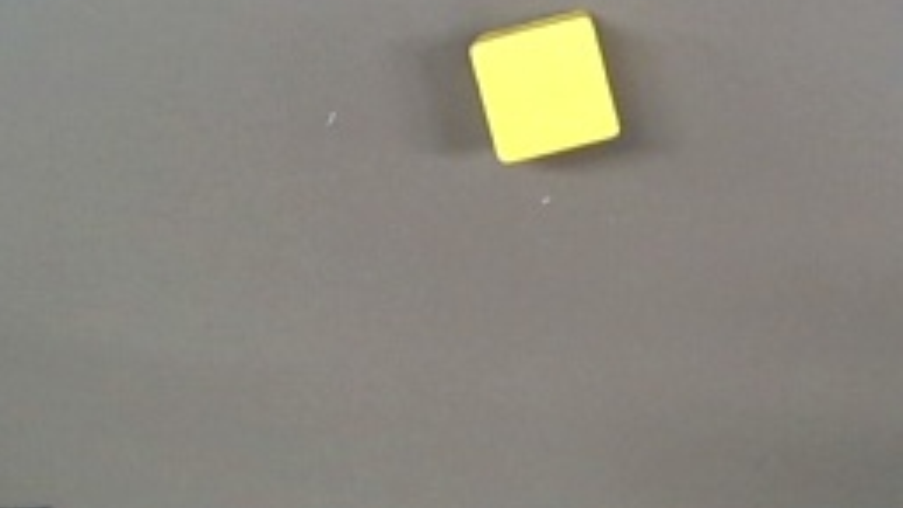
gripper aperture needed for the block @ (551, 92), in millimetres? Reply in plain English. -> The block @ (551, 92) measures 54 millimetres across.
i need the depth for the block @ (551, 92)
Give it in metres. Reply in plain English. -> The block @ (551, 92) is at a depth of 0.535 metres.
